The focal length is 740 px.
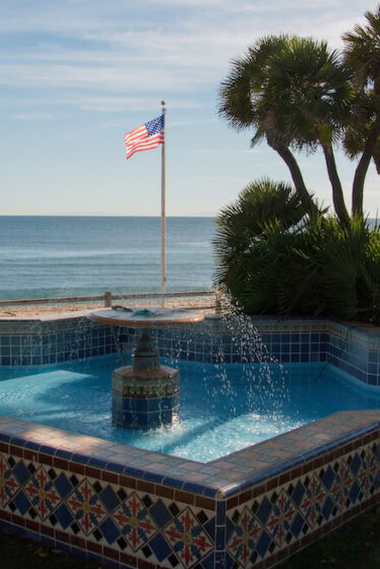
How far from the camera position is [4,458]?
463 centimetres

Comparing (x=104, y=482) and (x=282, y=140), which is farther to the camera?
(x=282, y=140)

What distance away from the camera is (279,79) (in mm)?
15024

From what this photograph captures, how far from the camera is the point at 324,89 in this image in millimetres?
14976

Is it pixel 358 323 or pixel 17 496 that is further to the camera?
pixel 358 323

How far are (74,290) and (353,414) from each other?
44.8 meters

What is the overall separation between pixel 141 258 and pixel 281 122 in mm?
59388

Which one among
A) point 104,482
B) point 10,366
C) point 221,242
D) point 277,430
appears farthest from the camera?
point 221,242

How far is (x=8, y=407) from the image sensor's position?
850cm

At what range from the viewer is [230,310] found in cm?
1271

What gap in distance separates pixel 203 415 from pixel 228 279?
5.11m

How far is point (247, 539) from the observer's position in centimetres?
397

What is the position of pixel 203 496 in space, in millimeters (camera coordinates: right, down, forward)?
(63, 1070, 3814)

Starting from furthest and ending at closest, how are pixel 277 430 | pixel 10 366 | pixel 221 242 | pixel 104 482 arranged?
pixel 221 242 > pixel 10 366 > pixel 277 430 > pixel 104 482

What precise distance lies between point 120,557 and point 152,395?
11.7ft

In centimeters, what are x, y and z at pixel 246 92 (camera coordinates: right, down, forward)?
(126, -429, 1625)

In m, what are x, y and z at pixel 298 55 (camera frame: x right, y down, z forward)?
(2.22, -4.67, 14.90)

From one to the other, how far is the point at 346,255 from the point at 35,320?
4.85 metres

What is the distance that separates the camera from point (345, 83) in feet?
48.9

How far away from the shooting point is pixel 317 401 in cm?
923

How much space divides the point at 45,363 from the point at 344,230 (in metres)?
5.40

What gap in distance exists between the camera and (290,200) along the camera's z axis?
1403 cm

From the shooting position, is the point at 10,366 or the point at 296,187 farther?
the point at 296,187
